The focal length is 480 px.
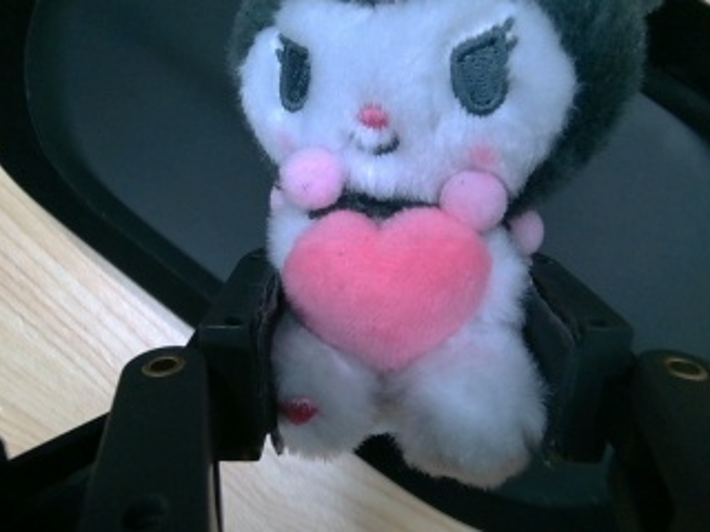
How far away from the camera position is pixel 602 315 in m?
0.07

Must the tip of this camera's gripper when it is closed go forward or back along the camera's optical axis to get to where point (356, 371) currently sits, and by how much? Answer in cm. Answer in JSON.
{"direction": "back", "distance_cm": 4.2}

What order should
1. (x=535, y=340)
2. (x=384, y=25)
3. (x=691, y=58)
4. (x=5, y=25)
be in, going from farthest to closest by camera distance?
(x=5, y=25) → (x=691, y=58) → (x=535, y=340) → (x=384, y=25)

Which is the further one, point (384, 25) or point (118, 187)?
point (118, 187)

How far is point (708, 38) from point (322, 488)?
0.18 m

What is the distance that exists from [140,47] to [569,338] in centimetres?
18.1

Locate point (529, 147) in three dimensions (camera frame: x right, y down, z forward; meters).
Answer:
(0.023, -0.016, 0.064)

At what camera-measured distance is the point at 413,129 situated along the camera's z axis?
65 millimetres

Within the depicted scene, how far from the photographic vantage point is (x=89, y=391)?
17.4 cm

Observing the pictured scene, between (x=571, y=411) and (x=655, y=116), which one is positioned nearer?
(x=571, y=411)

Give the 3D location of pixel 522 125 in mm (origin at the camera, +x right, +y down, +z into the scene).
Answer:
(22, -18, 63)

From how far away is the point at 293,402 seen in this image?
73mm

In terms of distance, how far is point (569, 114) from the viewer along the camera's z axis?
63 mm

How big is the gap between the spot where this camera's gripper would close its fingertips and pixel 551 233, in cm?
7.3

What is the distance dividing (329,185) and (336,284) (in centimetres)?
1.4

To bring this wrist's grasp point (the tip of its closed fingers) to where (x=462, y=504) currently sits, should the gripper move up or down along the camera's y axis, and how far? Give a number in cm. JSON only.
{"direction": "down", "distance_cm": 6.6}

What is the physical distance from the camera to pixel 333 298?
0.07 meters

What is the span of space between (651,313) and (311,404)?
12.8 centimetres

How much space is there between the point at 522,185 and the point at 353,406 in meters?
0.04

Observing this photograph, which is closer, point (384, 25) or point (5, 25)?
point (384, 25)

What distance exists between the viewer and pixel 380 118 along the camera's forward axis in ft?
0.21

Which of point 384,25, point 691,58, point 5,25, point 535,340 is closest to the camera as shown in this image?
point 384,25

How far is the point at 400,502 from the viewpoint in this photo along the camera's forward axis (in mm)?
158

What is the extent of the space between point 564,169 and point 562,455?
44 millimetres

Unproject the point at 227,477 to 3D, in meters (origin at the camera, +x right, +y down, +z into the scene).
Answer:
(-0.044, 0.073, 0.165)

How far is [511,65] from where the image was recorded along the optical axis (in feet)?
0.20

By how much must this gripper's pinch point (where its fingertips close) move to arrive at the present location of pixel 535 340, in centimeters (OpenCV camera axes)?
(2.3, 0.6, -2.9)
